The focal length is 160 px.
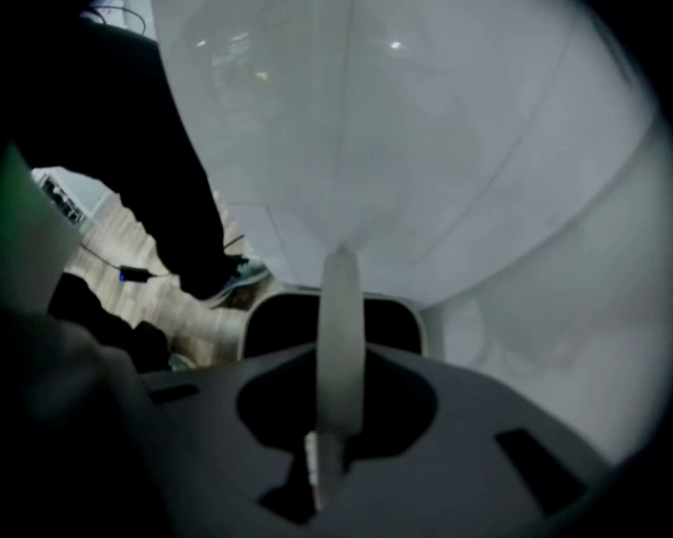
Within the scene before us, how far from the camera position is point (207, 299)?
40.9 cm

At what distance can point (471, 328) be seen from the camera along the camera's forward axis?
171 mm

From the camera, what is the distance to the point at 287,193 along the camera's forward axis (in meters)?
0.084

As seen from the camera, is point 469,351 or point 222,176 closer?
point 222,176

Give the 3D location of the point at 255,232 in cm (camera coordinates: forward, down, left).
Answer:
(12.3, -2.9, 7.1)

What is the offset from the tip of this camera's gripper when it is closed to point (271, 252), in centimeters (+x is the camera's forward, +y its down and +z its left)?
(4.4, -6.7, 6.0)

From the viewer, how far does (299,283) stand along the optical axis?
0.218 meters

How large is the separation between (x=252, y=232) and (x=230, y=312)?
0.472 meters

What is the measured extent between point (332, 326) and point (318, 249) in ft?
0.230

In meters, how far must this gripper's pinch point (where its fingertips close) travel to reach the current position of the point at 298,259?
0.085

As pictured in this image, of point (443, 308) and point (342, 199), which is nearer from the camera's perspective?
point (342, 199)

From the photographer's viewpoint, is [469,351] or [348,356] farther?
[469,351]

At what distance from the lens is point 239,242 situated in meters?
0.537

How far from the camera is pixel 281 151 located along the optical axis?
6.0cm

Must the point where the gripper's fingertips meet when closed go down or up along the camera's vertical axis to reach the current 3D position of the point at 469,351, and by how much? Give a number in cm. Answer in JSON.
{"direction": "down", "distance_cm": 6.4}

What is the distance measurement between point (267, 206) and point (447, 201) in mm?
109

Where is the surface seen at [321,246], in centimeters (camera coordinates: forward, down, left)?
(13.0, -1.7, 1.5)

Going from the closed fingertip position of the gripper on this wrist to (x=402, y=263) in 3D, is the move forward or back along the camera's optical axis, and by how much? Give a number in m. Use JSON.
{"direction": "forward", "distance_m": 0.031}

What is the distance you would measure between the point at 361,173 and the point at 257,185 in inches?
2.32

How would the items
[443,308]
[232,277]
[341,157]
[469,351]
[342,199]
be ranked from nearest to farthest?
[341,157], [342,199], [469,351], [443,308], [232,277]

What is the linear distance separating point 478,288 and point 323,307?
0.666 ft

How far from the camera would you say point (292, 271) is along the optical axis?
0.185m

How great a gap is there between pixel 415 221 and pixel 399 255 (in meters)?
0.042

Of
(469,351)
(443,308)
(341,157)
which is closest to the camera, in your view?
(341,157)

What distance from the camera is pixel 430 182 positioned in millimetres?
67

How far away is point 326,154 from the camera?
0.204 feet

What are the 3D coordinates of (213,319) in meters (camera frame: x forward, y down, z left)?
(0.437, 0.179, 0.419)
